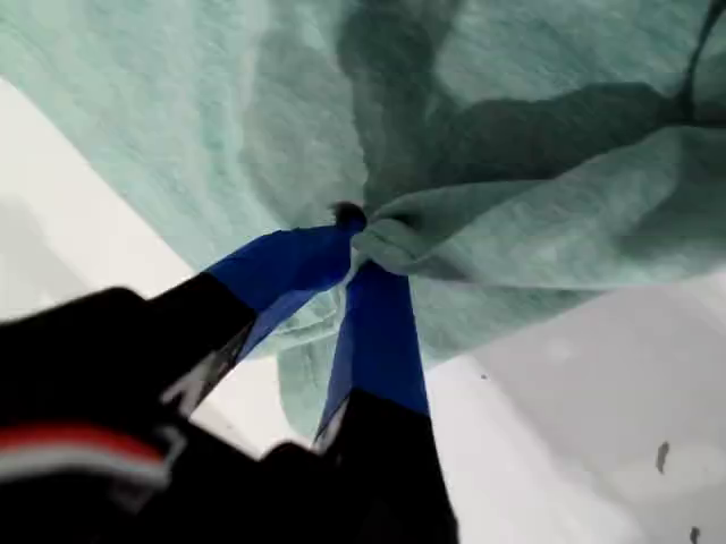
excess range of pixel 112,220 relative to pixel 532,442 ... 3 centimetres.
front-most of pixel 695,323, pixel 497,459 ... Pixel 695,323.
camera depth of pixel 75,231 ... 24 centimetres.
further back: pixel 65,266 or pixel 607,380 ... Pixel 65,266.
